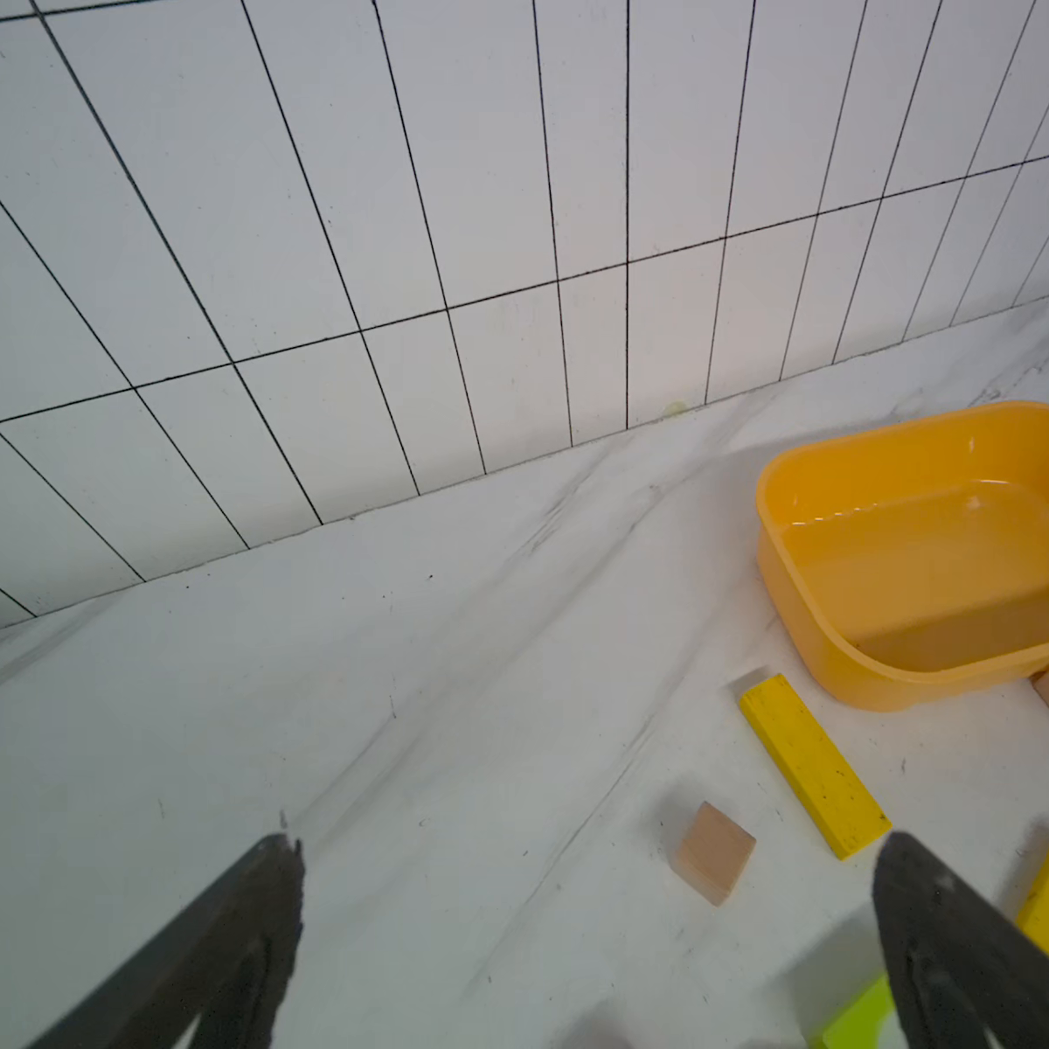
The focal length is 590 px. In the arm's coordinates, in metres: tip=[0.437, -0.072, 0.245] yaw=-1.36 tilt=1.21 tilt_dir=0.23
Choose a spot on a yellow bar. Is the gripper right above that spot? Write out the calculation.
Yellow bar: pixel (831, 792)
Going straight down, the gripper lands at: (596, 1017)
Offset right in the image ≈ 0.127 m
Offset up in the image ≈ 0.086 m
Image right, in the arm's axes = (cos(yaw), sin(yaw)) = (cos(-1.36), sin(-1.36)) = (0.209, -0.978)
Image up, in the arm's axes = (-sin(yaw), cos(yaw)) = (0.978, 0.209)
Move = offset right × image right + offset up × image up = 0.127 × (0.209, -0.978) + 0.086 × (0.978, 0.209) = (0.111, -0.106) m
Target = tip + move = (0.437, -0.072) + (0.111, -0.106) = (0.548, -0.178) m
Length of the move = √(0.111² + (-0.106)²) = 0.153 m
Lined up (within 0.02 m)? 0.153 ≥ 0.02, so no
